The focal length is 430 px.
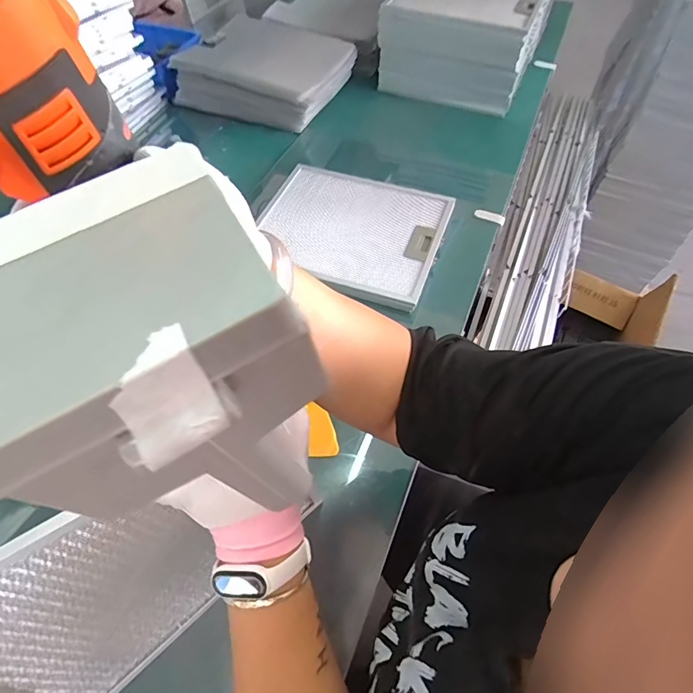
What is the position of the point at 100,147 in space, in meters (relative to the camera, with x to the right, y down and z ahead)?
(-0.074, -0.061, 0.136)

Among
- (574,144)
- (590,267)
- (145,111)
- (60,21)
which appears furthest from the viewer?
(590,267)

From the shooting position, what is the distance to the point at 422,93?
3.486ft

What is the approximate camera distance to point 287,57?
1080 mm

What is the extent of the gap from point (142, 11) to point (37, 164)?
1.879 metres

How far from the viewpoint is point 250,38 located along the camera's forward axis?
3.546ft

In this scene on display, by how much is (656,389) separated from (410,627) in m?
0.250

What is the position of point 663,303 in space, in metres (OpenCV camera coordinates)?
(0.847, -0.116, 1.077)

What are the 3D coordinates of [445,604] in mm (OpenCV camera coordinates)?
(75, 190, 310)

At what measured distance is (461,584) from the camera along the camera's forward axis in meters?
0.298

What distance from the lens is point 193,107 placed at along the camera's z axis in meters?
1.035

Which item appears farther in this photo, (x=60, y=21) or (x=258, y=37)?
(x=258, y=37)

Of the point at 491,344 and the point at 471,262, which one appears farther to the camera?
the point at 471,262

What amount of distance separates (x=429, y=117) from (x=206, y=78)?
0.526 meters

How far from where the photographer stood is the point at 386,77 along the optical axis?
1.078 meters

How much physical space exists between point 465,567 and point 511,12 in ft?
3.814

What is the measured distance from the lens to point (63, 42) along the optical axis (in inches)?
4.74

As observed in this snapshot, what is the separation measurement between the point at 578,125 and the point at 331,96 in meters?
0.746

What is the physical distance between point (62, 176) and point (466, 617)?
33.4 centimetres

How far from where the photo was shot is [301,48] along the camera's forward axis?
1.056 meters

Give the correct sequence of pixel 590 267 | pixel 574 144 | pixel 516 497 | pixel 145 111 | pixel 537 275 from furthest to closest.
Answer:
pixel 590 267 > pixel 574 144 > pixel 145 111 > pixel 537 275 > pixel 516 497

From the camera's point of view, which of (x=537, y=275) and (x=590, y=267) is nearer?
(x=537, y=275)

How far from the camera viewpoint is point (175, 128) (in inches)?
44.20
